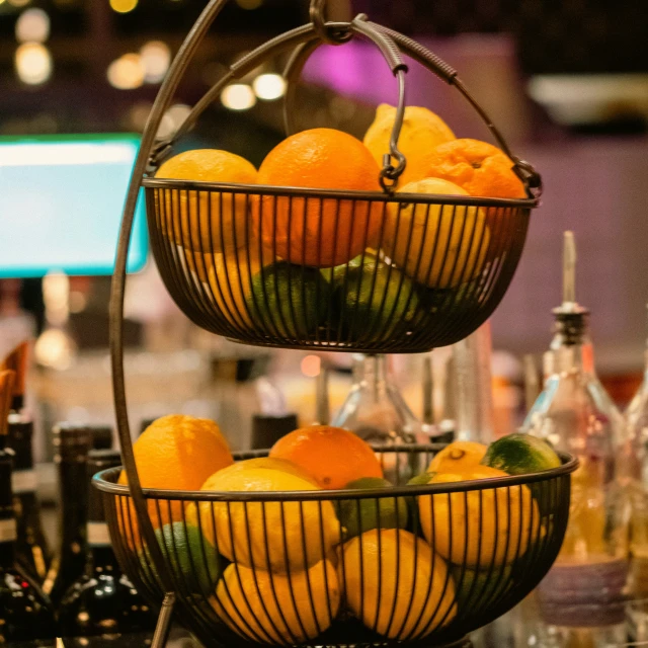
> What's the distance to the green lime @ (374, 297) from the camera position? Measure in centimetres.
Depth: 97 centimetres.
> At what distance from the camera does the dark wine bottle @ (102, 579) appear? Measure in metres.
That's 1.15 metres.
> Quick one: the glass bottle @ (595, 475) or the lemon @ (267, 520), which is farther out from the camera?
It would be the glass bottle.
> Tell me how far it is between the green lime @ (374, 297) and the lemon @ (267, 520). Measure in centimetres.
About 15 centimetres apart.
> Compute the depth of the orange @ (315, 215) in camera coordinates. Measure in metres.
Somewhere near 0.95 metres.
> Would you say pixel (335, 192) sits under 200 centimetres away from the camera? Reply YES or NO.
YES
